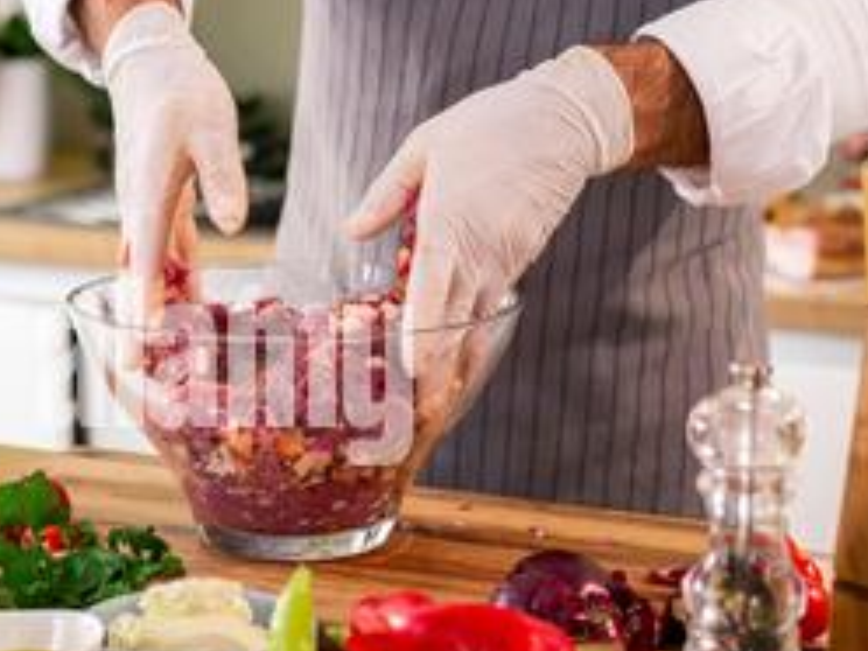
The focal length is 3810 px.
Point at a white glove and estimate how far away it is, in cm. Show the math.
Location: (169, 145)
Endpoints: (155, 313), (162, 5)
Apparent span = sqrt((162 - 155)^2 + (313 - 5)^2) = 308 px
Real span: about 18.7 cm
Depth = focal length * real span / apparent span = 3810 * 18.7 / 308 = 231.3 cm
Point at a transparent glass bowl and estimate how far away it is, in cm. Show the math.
Location: (288, 400)
Endpoints: (96, 369), (453, 425)
Apparent span = sqrt((453 - 96)^2 + (425 - 369)^2) = 361 px
Real span: about 21.0 cm
Depth = focal length * real span / apparent span = 3810 * 21.0 / 361 = 221.6 cm
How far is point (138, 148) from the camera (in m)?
2.321
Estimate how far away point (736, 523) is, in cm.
191.2
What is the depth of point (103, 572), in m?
2.133
